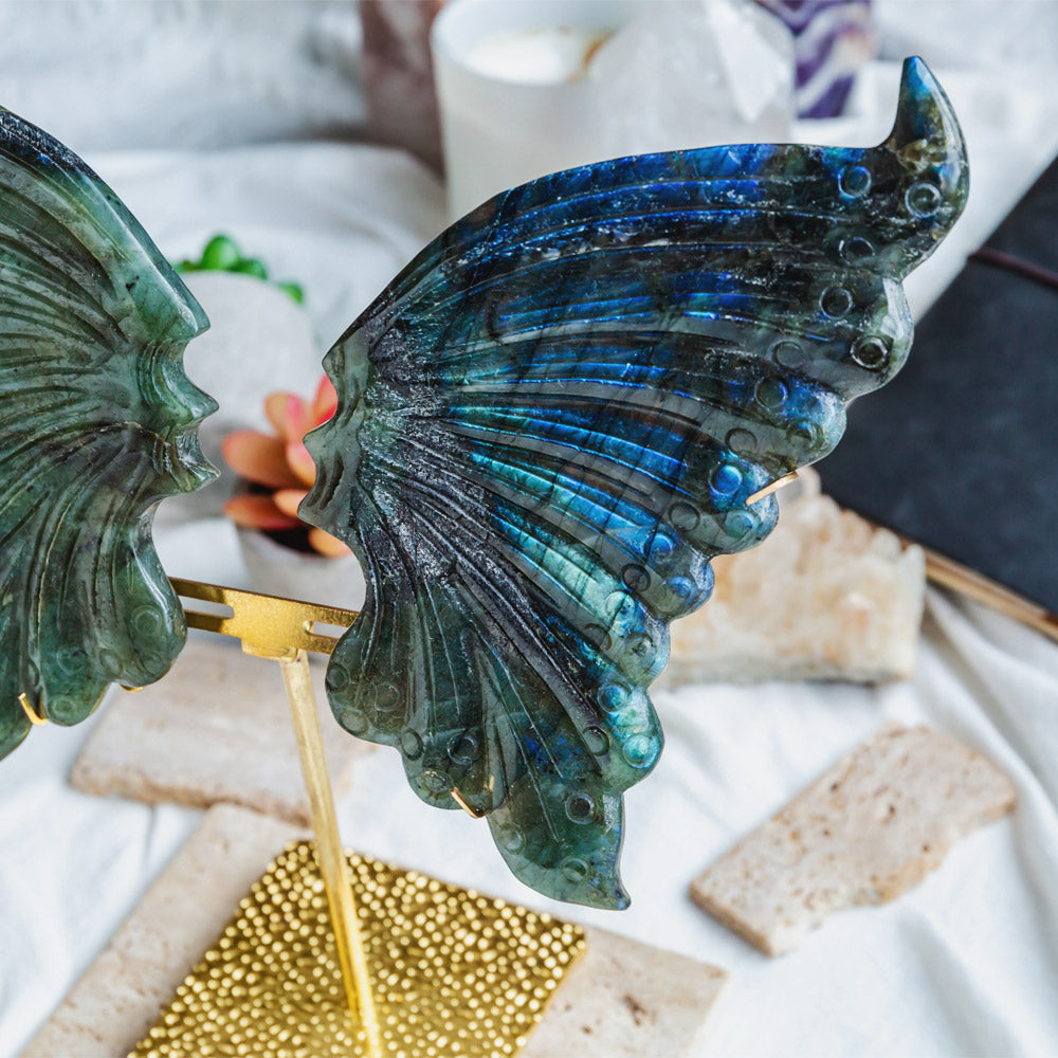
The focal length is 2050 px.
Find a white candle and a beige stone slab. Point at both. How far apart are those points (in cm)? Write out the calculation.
White candle: at (536, 54), depth: about 75.4 cm
Beige stone slab: at (853, 835), depth: about 57.5 cm
Offset in the image plane: about 27.5 cm
Depth offset = 75.4 - 57.5 = 17.9 cm
Total distance = sqrt(offset in the image plane^2 + depth offset^2) = sqrt(27.5^2 + 17.9^2) = 32.8 cm
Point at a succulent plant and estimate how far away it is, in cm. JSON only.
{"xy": [280, 469], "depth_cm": 60.8}
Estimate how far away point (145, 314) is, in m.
0.426
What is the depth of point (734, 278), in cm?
40.6
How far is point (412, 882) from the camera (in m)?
0.556
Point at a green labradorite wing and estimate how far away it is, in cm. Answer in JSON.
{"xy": [600, 453], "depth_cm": 41.9}
